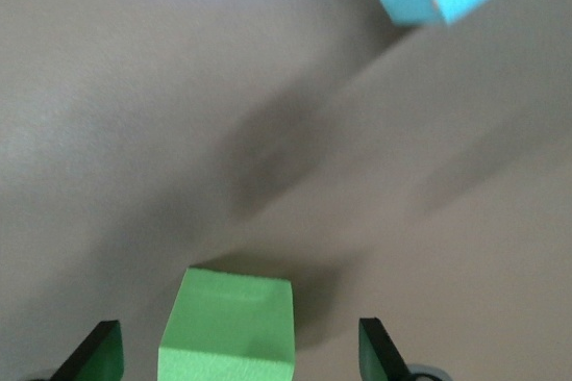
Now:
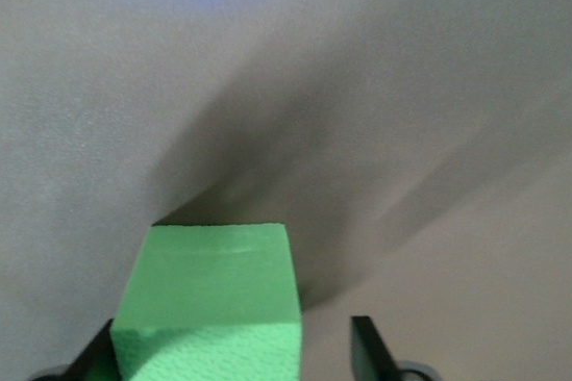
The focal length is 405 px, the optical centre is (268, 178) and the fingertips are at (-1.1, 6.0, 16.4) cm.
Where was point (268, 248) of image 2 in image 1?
[276, 300]
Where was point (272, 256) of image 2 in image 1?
[278, 308]
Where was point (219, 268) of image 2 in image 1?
[238, 311]
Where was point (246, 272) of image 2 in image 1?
[258, 317]
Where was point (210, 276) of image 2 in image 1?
[231, 317]
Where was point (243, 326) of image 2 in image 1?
[252, 360]
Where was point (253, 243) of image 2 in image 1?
[266, 294]
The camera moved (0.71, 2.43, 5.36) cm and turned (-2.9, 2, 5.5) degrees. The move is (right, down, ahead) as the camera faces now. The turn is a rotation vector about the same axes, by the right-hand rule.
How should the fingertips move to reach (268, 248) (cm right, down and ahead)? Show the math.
In image 1: (276, 300)
Lens distortion: small
With the camera's turn undone = (276, 300) rotated by (2.9, -2, -5.5) degrees = (272, 277)
Shift in y = 277 − 248 = 29 px
Pixels from centre = 277 − 178 = 99 px
Depth = (focal length × move down − pixels from centre × move ahead) ÷ shift = (405 × 2.43 − 99 × 5.36) ÷ 29 = (984.15 − 530.64) ÷ 29 = 453.51 ÷ 29 = 15.6 cm
Right of the camera = (x − centre x) × depth ÷ focal length = (268 − 268) × 15.6 ÷ 405 = 0.0 cm
Down from the camera = (y − centre y) × depth ÷ focal length = (248 − 178) × 15.6 ÷ 405 = 2.7 cm
From the fingertips = (right, down, depth) − fingertips = (0.0, 2.7, 15.6) − (-1.1, 6.0, 16.4) = (1.1, -3.3, -0.8) cm
Between the fingers? no
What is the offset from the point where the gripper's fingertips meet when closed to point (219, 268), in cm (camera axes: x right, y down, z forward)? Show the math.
In image 1: (238, 311)
Lens distortion: small
With the camera's turn undone = (238, 311) rotated by (2.9, -2, -5.5) degrees = (236, 292)
Shift in y = 292 − 268 = 24 px
Pixels from centre = 292 − 178 = 114 px
Depth = (focal length × move down − pixels from centre × move ahead) ÷ shift = (405 × 2.43 − 114 × 5.36) ÷ 24 = (984.15 − 611.04) ÷ 24 = 373.11 ÷ 24 = 15.5 cm
Right of the camera = (x − centre x) × depth ÷ focal length = (219 − 268) × 15.5 ÷ 405 = -1.9 cm
Down from the camera = (y − centre y) × depth ÷ focal length = (268 − 178) × 15.5 ÷ 405 = 3.4 cm
From the fingertips = (right, down, depth) − fingertips = (-1.9, 3.4, 15.5) − (-1.1, 6.0, 16.4) = (-0.8, -2.6, -0.9) cm
Between the fingers? no
